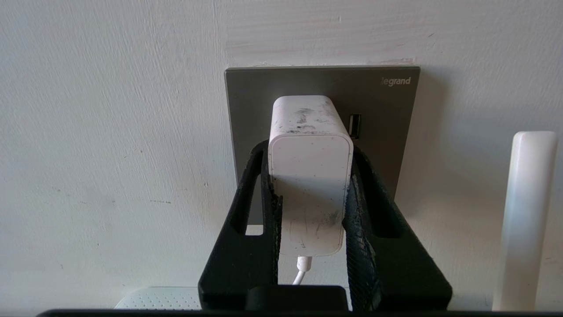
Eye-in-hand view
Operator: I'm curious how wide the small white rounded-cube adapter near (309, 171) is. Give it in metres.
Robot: Just about 0.029 m.
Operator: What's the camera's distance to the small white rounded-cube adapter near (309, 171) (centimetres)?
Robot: The depth is 10.6 cm.
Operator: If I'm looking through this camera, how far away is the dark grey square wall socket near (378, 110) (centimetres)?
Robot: Estimated at 13.7 cm.
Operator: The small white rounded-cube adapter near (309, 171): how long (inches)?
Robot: About 2.8 in, I think.
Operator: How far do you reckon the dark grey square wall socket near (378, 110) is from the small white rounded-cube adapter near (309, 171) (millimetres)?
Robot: approx 55 mm
